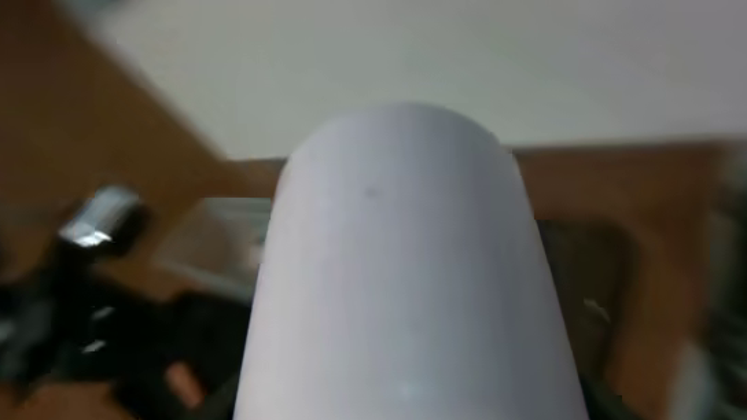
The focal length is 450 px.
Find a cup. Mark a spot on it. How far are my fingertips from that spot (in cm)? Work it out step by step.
Where the fingertips would meet: at (397, 408), depth ≈ 9.5 cm
Cup: at (409, 275), depth ≈ 7.2 cm
Forward = object depth - fingertip depth = 7.2 - 9.5 = -2.3 cm
Right of the fingertips ≈ 0.2 cm
Down from the fingertips ≈ -3.0 cm
Distance = √(forward² + right² + down²) = √((-2.3)² + 0.2² + (-3.0)²) = 3.8 cm
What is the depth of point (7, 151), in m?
0.773
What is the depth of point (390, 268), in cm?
7.3
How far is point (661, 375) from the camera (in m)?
0.341
